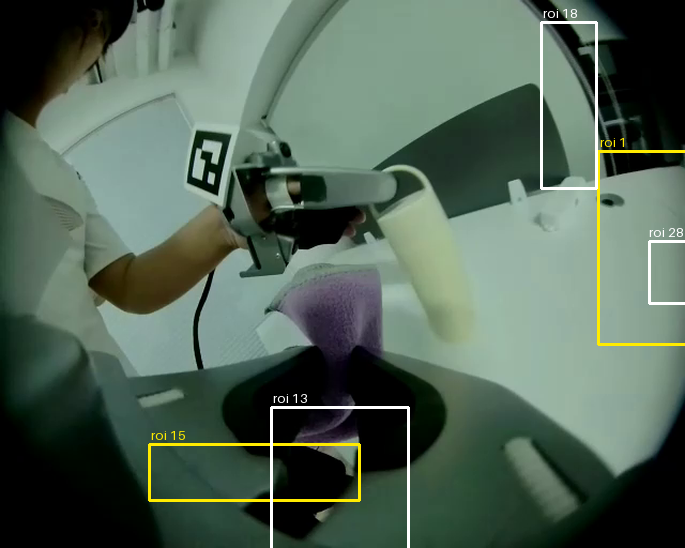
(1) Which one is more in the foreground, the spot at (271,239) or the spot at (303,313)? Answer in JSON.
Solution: {"result": "spot at (303,313)"}
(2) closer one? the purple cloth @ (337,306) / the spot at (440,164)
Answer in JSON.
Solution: {"result": "purple cloth @ (337,306)"}
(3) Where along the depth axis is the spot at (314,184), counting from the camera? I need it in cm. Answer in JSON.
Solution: {"result_cm": 10.9}
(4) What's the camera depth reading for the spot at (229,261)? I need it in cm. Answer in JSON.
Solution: {"result_cm": 79.3}
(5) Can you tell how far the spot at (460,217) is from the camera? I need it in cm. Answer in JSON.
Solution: {"result_cm": 41.4}
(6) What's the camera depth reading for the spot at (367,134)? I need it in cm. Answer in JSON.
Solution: {"result_cm": 58.1}
